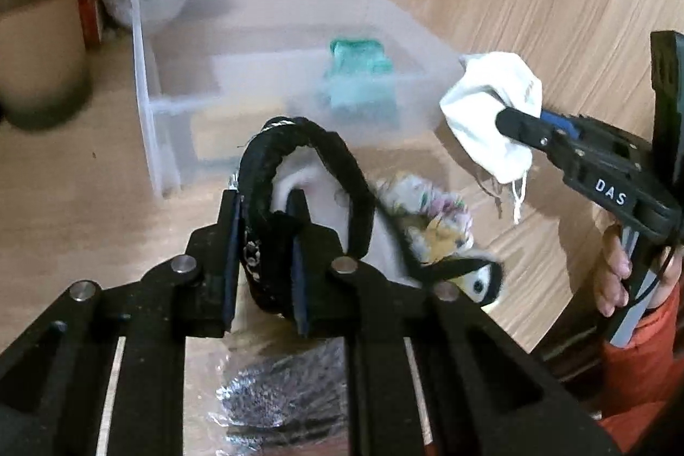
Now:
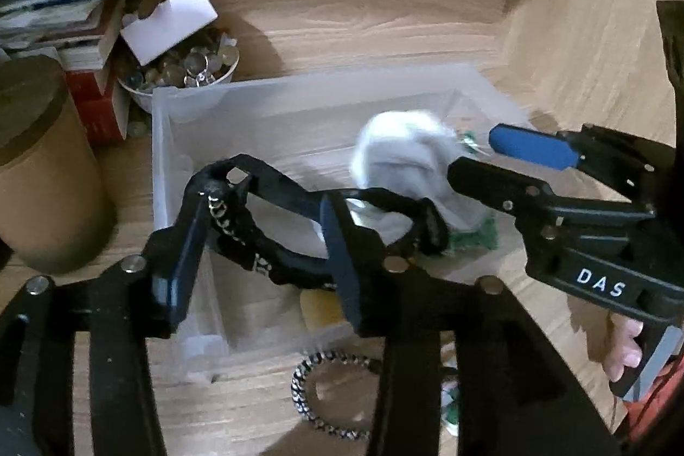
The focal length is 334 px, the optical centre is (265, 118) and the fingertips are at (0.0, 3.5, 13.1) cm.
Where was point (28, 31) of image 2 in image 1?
out of view
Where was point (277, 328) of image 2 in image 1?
[217, 151]
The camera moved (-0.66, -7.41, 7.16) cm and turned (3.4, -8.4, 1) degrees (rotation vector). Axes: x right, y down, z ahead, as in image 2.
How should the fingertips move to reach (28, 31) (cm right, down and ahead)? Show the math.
Match in image 1: out of view, so can't triangulate
Depth ≈ 16.3 cm
Right of the camera ≈ -14.6 cm
Down from the camera ≈ -5.3 cm
Offset = (right, down, depth) - fingertips = (-14.6, -5.3, 16.3) - (0.0, 3.5, 13.1) = (-14.6, -8.8, 3.2) cm
Between the fingers? no
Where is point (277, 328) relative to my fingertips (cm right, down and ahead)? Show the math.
Match in image 1: (217, 151)
Lens distortion: too large to triangulate
Depth ≈ 15.8 cm
Right of the camera ≈ 0.7 cm
Down from the camera ≈ 11.6 cm
Offset = (right, down, depth) - fingertips = (0.7, 11.6, 15.8) - (0.0, 3.5, 13.1) = (0.7, 8.1, 2.7) cm
Between the fingers? no
